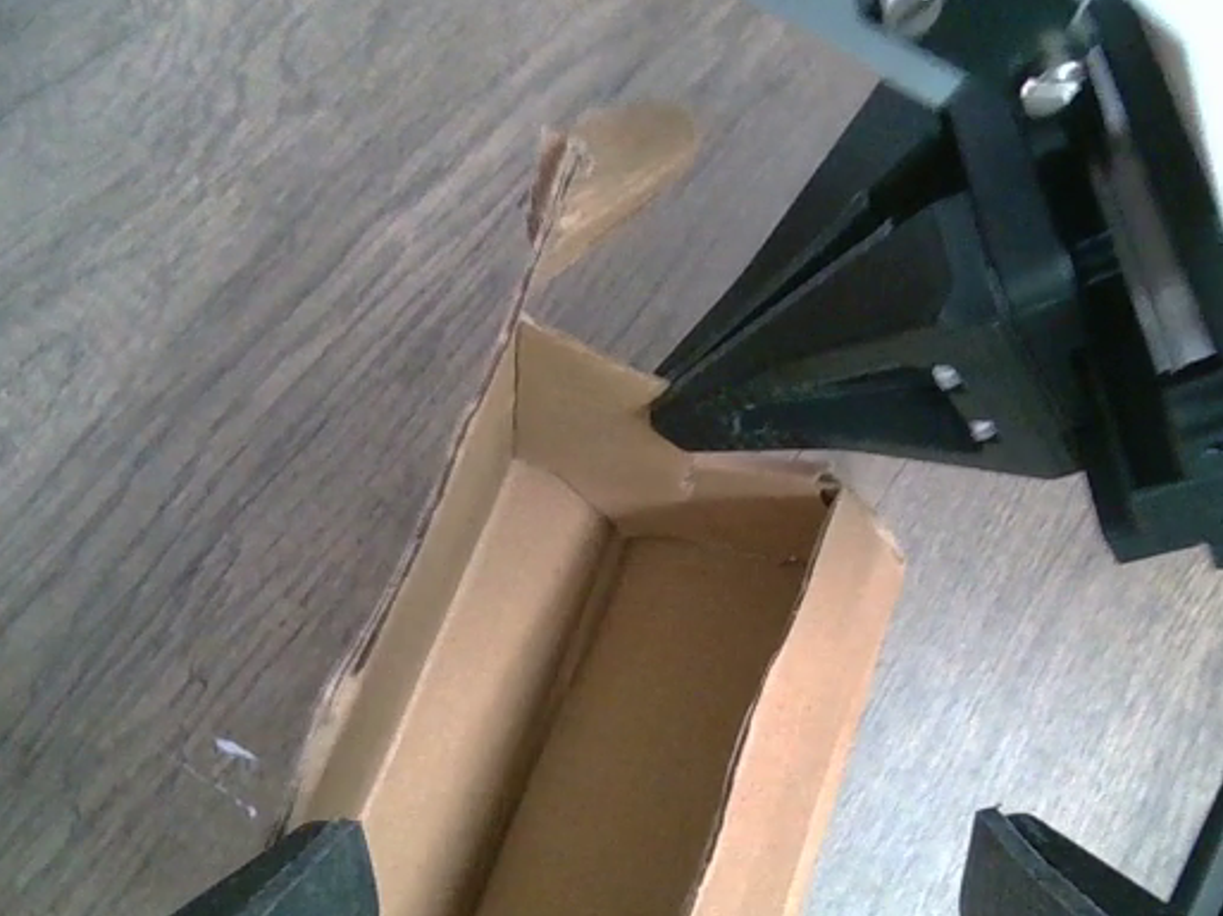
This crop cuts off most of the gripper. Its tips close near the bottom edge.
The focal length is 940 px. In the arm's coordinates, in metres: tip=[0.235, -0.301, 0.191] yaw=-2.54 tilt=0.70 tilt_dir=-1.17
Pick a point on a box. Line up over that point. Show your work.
Box: at (590, 716)
Going straight down, the gripper lands at: (574, 809)
Offset right in the image ~ 0.004 m
Offset up in the image ~ 0.025 m
Image right, in the arm's axes = (cos(yaw), sin(yaw)) = (cos(-2.54), sin(-2.54)) = (-0.824, -0.566)
Image up, in the arm's axes = (-sin(yaw), cos(yaw)) = (0.566, -0.824)
Move = offset right * image right + offset up * image up = 0.004 * (-0.824, -0.566) + 0.025 * (0.566, -0.824) = (0.011, -0.023) m
Target = tip + move = (0.235, -0.301) + (0.011, -0.023) = (0.246, -0.324) m
Distance to move = sqrt(0.011**2 + (-0.023)**2) = 0.025 m
Lined up to begin with (within 0.02 m)? 0.025 >= 0.02, so no
